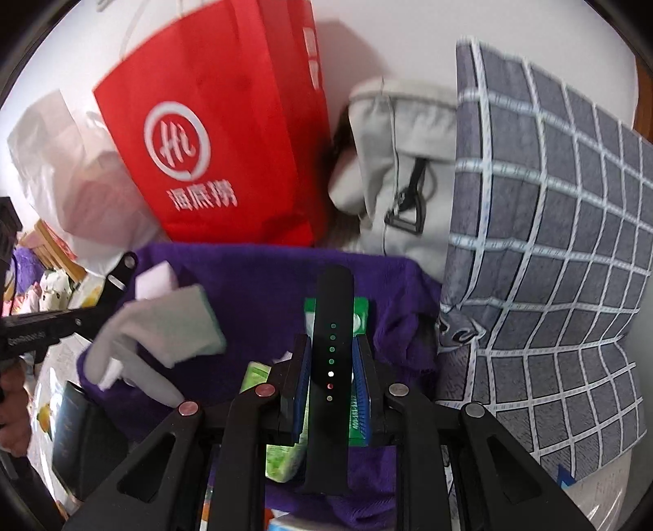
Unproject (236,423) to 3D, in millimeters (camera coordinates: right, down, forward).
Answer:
(-26, 40, 57)

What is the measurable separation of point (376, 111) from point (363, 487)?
262 millimetres

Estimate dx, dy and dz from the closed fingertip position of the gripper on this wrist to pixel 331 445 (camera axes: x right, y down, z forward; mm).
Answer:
(-1, 38, -36)

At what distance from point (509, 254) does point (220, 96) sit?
0.229 m

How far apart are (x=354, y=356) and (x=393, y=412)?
0.130ft

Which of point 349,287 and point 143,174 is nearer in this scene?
point 349,287

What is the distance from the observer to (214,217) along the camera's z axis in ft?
0.799

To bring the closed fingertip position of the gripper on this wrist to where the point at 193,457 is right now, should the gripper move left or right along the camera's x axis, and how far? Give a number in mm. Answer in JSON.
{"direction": "left", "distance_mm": 37}

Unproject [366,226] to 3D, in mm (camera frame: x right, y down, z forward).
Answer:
(33, -49, 234)

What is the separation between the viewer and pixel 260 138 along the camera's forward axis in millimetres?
171

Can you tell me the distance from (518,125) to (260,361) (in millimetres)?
250

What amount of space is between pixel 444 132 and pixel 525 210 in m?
0.079

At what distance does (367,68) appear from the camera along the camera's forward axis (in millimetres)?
202

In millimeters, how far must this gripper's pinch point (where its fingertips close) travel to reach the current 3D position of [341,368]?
21

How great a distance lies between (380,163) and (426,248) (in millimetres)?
79

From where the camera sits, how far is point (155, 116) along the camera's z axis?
153mm

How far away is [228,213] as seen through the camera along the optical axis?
23.6 centimetres

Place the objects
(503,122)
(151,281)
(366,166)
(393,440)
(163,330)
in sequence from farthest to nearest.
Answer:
(151,281) → (366,166) → (163,330) → (503,122) → (393,440)

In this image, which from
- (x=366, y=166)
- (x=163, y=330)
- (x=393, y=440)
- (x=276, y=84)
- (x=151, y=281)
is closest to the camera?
(x=393, y=440)

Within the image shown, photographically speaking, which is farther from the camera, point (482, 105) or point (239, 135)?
point (239, 135)

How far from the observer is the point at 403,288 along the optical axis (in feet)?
0.634

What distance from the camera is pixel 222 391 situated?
183mm

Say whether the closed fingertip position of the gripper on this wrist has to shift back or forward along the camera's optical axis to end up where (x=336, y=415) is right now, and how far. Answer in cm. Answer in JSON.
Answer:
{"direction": "back", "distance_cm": 3.0}

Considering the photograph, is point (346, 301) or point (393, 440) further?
point (346, 301)

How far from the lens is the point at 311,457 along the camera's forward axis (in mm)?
89

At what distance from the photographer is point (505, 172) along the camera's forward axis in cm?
10.2

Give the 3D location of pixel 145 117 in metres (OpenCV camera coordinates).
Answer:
(-0.179, -0.154, 0.152)
